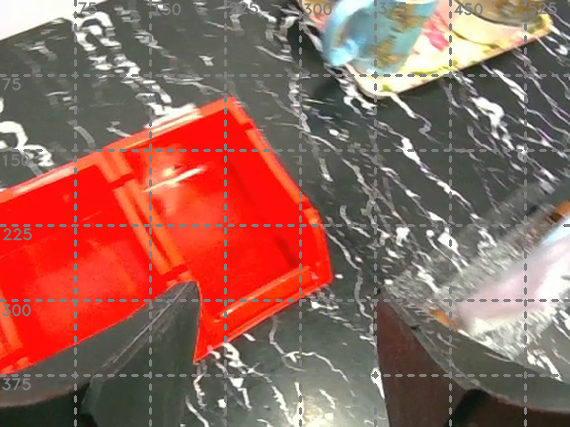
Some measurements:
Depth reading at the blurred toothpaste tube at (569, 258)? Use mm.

319

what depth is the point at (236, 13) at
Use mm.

598

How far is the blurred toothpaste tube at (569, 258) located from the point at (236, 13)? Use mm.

456

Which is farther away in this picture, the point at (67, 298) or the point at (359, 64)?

point at (359, 64)

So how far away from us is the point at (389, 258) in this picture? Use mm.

487

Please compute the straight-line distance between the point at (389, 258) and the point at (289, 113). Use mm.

191

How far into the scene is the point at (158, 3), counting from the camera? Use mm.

588

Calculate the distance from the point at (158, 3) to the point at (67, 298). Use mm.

360

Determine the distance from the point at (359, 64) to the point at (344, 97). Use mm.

40

